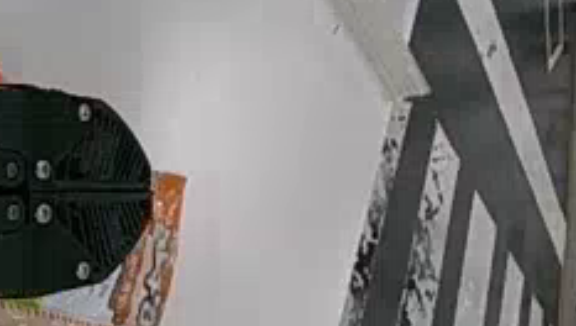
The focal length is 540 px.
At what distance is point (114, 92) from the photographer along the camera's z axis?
0.327m

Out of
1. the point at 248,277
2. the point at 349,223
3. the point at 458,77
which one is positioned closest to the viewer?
the point at 248,277

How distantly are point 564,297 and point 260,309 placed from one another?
6194 mm

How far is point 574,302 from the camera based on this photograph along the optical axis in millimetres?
5620

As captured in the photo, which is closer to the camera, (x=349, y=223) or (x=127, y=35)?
(x=127, y=35)

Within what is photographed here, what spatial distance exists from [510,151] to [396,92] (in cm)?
378.1

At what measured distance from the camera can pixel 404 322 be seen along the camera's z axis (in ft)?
7.830

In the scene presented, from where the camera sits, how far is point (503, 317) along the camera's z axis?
374.3cm

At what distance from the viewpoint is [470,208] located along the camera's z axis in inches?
126.74

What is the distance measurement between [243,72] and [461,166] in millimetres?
2878

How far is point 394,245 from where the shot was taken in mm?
2336

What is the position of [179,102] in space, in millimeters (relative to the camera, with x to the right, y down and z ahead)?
(-72, -40, 367)

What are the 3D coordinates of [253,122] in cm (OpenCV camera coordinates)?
(-2.7, -3.2, 42.7)

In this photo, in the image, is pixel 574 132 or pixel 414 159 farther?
pixel 574 132

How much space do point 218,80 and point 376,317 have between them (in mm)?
1959

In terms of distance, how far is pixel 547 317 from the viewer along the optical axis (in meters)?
5.023

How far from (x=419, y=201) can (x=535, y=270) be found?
2.733 meters

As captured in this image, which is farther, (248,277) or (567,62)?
(567,62)

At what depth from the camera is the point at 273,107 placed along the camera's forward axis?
44.8 cm

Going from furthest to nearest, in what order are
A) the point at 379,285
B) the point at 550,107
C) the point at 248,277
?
the point at 550,107, the point at 379,285, the point at 248,277

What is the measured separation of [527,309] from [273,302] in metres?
4.586

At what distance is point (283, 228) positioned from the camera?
0.450 m

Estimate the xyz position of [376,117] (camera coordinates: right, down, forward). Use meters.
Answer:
(0.100, -0.050, 0.597)
